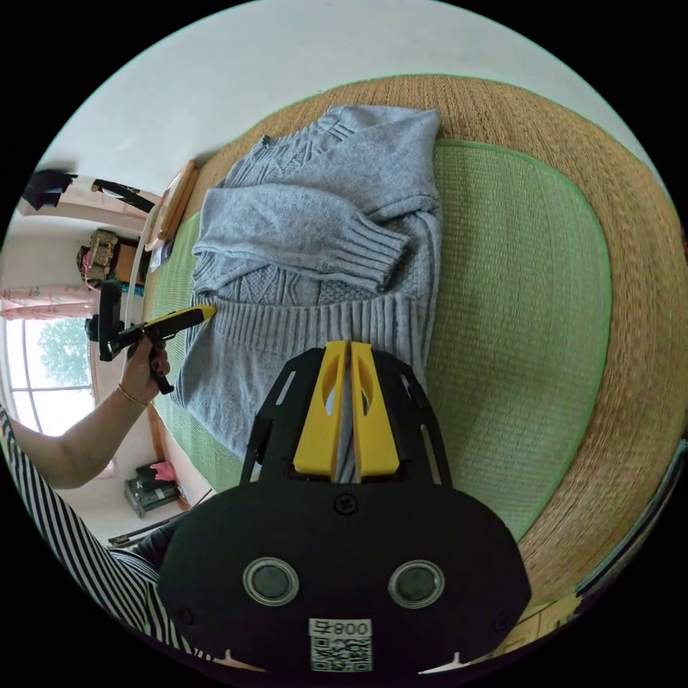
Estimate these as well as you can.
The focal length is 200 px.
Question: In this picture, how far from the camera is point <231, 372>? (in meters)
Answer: 0.254m

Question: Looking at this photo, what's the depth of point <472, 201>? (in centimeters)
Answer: 12.9cm

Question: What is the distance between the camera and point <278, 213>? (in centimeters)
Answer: 20.1cm

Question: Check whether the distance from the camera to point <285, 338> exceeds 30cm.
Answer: no

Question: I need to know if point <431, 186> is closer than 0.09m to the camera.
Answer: no

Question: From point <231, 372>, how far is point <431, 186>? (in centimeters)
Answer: 31.2cm

